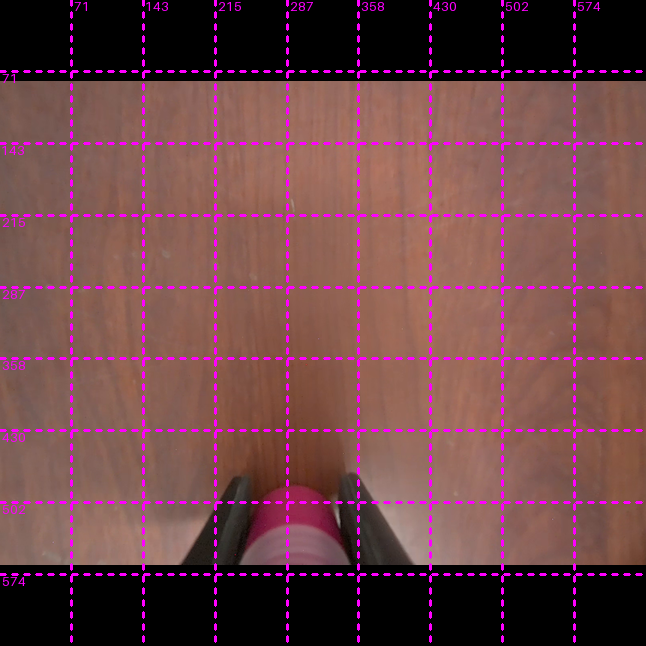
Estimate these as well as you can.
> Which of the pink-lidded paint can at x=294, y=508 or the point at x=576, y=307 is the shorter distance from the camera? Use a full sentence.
Of the pink-lidded paint can at x=294, y=508 and the point at x=576, y=307, nearest the camera position is the pink-lidded paint can at x=294, y=508.
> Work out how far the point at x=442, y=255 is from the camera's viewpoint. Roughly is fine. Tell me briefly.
The camera depth at the point at x=442, y=255 is 10 centimetres.
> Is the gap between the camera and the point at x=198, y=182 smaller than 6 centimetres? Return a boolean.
false
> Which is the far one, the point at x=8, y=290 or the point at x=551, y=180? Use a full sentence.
Between the point at x=8, y=290 and the point at x=551, y=180, the greater distance from the camera belongs to the point at x=551, y=180.
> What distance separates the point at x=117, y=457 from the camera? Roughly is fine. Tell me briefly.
The point at x=117, y=457 is at a depth of 9 centimetres.
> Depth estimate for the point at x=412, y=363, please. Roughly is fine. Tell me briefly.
The point at x=412, y=363 is at a depth of 10 centimetres.
